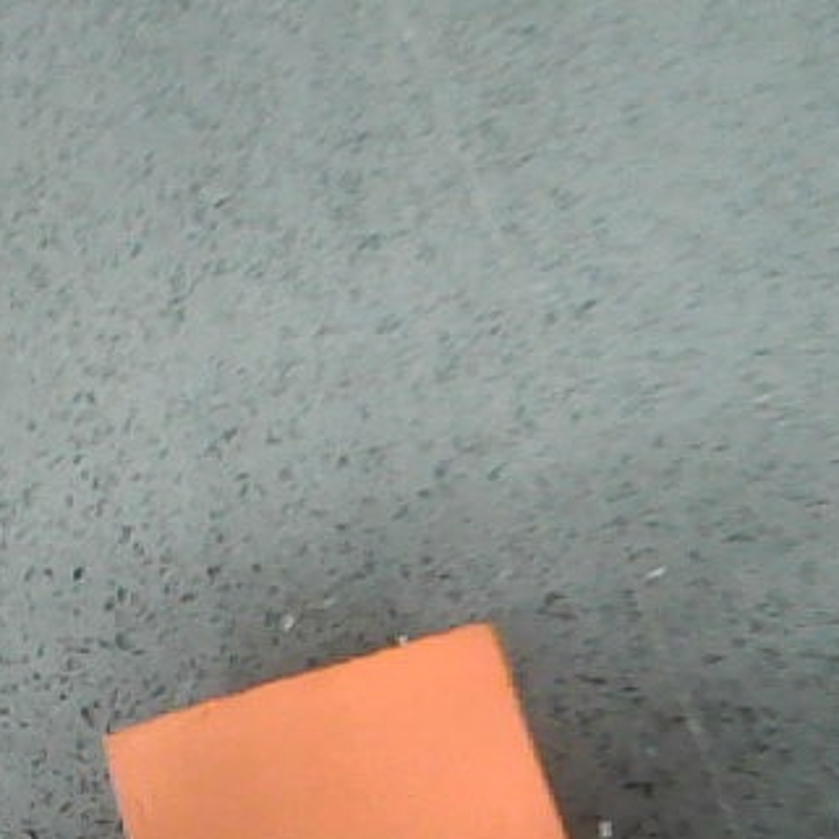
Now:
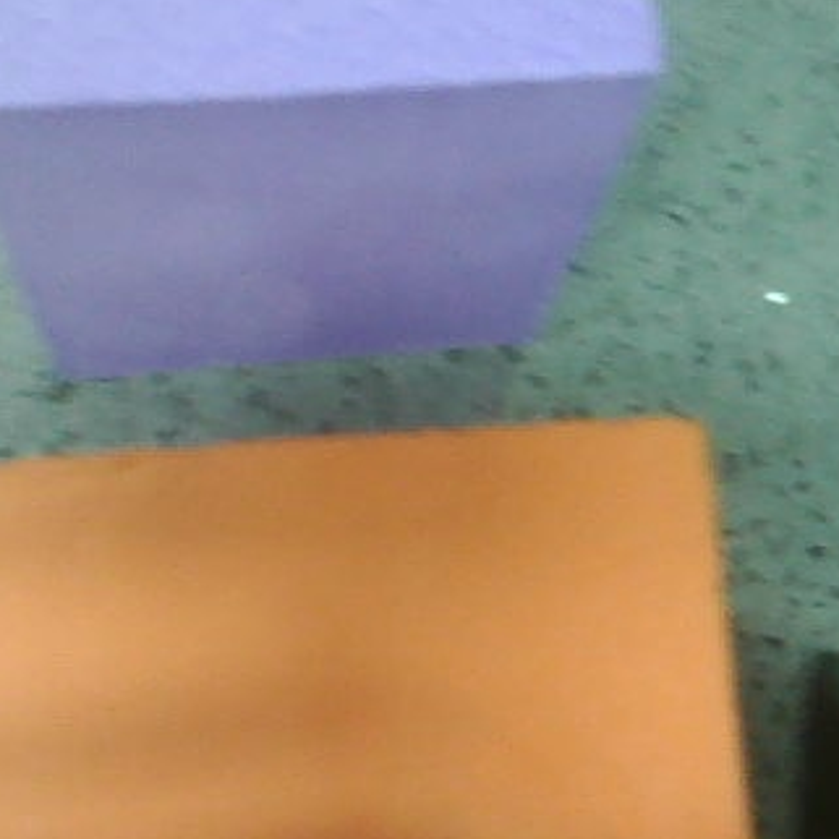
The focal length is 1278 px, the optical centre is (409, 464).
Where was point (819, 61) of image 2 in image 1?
out of view
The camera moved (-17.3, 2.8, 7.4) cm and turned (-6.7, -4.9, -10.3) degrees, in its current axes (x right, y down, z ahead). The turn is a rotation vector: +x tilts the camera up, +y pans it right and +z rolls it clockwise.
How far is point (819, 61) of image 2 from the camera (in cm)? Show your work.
Match in image 1: out of view, so can't triangulate
Estimated depth: about 18.4 cm
